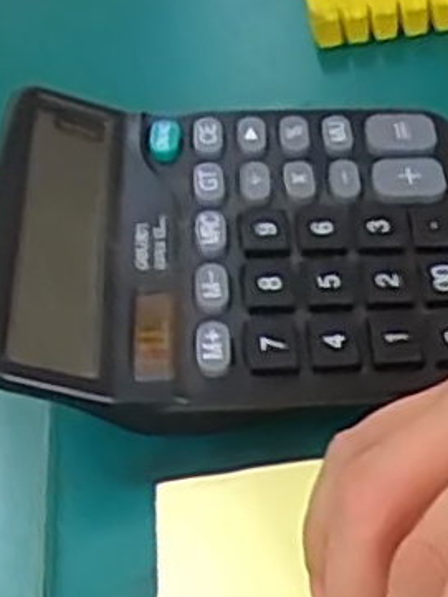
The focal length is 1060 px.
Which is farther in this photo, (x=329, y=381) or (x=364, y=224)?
(x=364, y=224)

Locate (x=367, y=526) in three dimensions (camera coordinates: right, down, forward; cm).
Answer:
(3.0, 4.8, 22.0)

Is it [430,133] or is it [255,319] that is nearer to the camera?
[255,319]

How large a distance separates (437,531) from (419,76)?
23.3cm

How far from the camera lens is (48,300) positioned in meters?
0.307

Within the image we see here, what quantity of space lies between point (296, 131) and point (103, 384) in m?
0.114

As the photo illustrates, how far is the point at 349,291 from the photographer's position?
304mm

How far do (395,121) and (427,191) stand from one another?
0.032 meters

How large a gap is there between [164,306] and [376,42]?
16.1 cm

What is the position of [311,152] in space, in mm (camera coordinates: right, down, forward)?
(28, -46, 341)

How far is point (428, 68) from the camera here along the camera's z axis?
15.73 inches

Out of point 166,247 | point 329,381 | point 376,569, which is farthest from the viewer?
point 166,247

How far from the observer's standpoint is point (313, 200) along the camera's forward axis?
32.9 centimetres

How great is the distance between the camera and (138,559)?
0.283m

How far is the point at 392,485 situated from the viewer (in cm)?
22.0

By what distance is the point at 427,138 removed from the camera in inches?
13.58

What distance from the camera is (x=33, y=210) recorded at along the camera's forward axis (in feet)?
1.046

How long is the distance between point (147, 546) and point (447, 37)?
22.9 cm

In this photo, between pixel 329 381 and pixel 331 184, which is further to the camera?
pixel 331 184

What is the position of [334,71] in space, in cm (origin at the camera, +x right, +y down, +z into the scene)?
(4.2, -8.6, 40.8)

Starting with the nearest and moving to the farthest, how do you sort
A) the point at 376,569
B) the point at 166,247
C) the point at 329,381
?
the point at 376,569 → the point at 329,381 → the point at 166,247

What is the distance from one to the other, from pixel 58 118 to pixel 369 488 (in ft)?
0.582

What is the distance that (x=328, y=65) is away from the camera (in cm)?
40.9
